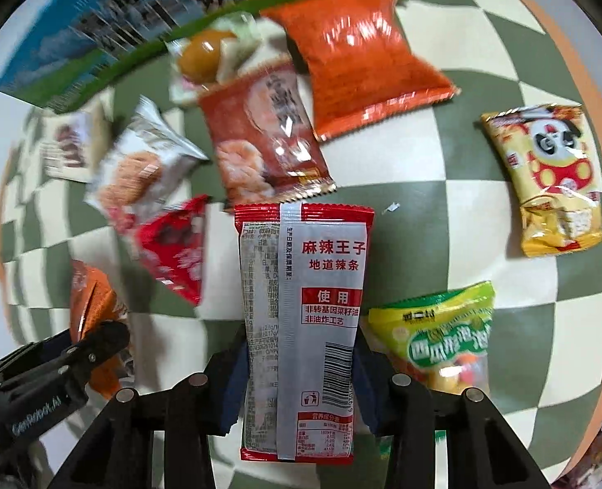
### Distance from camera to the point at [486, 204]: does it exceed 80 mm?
yep

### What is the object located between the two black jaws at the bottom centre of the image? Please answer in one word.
Packet

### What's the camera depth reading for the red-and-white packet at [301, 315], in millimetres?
93 mm

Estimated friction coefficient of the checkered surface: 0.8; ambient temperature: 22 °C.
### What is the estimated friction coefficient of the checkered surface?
It is 0.8.

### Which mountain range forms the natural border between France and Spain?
The Pyrenees form the natural border between France and Spain.

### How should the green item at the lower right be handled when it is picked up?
Grip gently, without crushing it.

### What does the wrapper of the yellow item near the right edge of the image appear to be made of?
It appears to be made of thin, flexible plastic film.

